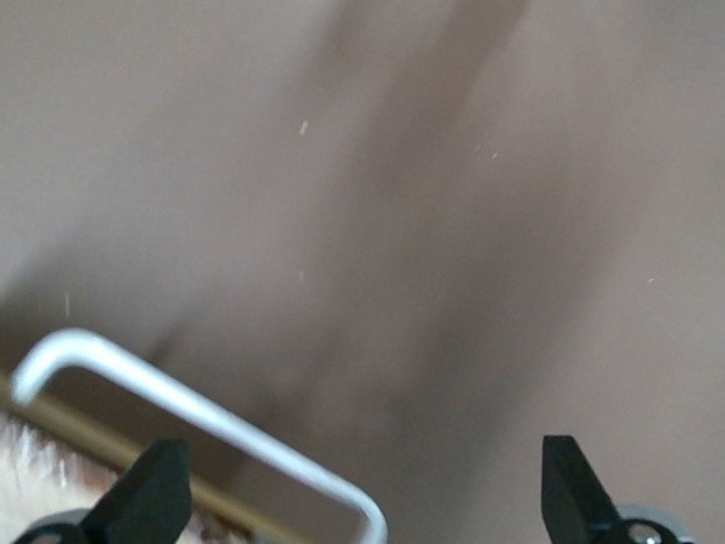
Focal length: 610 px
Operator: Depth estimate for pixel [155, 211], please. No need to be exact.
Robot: 40 centimetres
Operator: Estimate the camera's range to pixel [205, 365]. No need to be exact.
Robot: 40 centimetres
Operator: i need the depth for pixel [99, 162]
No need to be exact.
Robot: 39 centimetres
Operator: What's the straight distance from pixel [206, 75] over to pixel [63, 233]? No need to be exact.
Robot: 14 centimetres
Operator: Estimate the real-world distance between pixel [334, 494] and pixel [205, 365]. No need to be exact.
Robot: 12 centimetres
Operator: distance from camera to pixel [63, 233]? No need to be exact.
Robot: 38 centimetres
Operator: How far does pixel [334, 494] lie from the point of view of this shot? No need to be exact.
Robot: 41 centimetres
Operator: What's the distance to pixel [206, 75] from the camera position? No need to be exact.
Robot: 41 centimetres
